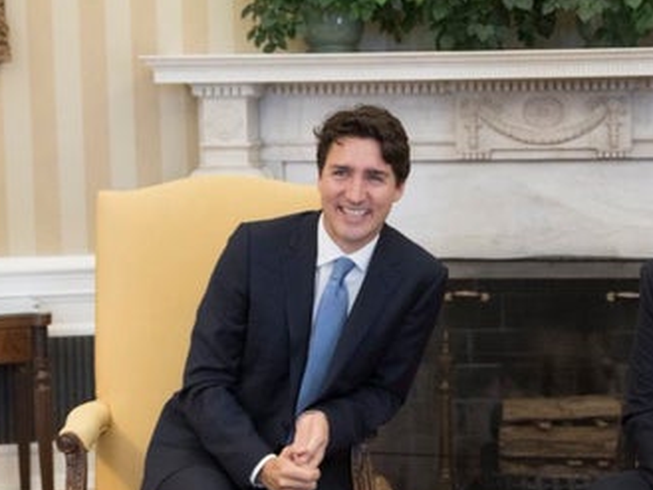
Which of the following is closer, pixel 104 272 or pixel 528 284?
pixel 104 272

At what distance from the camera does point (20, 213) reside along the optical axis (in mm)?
5916

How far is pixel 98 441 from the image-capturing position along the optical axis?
3.88 metres

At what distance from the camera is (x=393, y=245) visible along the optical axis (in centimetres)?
375

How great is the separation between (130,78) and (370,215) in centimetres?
238

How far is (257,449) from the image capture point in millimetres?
3557

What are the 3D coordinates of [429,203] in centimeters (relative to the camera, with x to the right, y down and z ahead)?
(33, -14, 566)

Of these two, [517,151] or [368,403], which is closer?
[368,403]

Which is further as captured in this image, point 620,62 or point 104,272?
point 620,62

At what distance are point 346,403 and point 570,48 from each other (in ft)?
7.18

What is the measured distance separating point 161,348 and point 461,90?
190cm

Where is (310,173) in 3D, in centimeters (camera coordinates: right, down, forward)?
(-5, -23, 573)

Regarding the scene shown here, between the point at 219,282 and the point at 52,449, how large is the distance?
6.83 feet

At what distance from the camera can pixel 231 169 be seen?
5644mm

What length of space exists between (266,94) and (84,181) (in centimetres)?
71

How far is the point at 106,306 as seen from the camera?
402cm

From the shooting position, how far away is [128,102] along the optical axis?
19.3 ft

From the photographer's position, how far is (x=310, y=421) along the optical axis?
3.57 metres

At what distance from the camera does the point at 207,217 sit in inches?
160

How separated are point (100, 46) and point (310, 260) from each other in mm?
2374

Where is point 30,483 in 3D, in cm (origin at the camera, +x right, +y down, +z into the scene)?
(-96, 77, 574)
